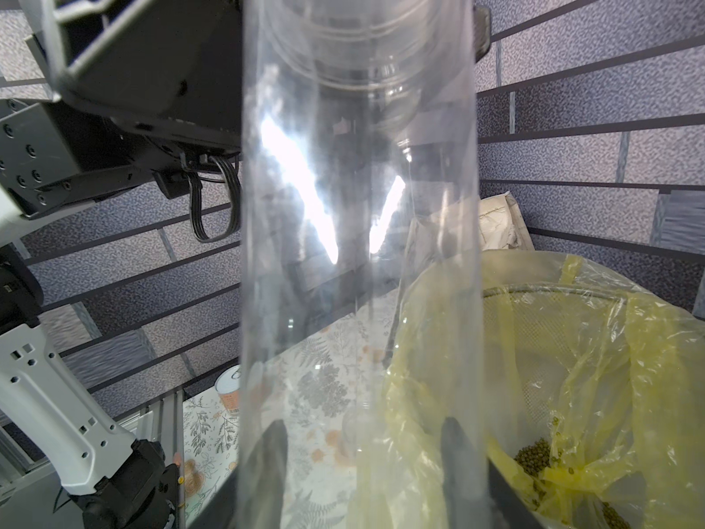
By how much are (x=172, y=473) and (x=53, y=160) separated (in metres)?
0.54

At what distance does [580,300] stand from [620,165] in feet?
1.03

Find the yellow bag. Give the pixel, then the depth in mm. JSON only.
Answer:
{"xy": [666, 366], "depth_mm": 234}

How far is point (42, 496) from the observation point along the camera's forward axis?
540 millimetres

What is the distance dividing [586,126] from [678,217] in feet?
0.61

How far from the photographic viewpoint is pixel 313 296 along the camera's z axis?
0.06 m

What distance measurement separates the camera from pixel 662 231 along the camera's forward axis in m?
0.44

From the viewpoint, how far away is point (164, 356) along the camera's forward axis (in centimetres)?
69.2

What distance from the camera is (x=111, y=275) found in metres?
0.61

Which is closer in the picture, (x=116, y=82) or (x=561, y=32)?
(x=116, y=82)

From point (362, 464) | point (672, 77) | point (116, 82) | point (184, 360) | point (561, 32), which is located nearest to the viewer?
point (362, 464)

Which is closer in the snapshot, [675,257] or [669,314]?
[669,314]

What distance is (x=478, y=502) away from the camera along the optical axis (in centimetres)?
6.2

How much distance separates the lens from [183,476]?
521 mm

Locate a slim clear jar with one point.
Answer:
(359, 229)

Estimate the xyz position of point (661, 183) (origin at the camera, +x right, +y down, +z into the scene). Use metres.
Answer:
(0.461, -0.113, 0.428)

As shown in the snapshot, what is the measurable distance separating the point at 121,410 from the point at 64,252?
340mm

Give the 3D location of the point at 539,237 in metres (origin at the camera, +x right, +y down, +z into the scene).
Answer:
(0.396, -0.052, 0.615)

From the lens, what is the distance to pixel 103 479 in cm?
36.6
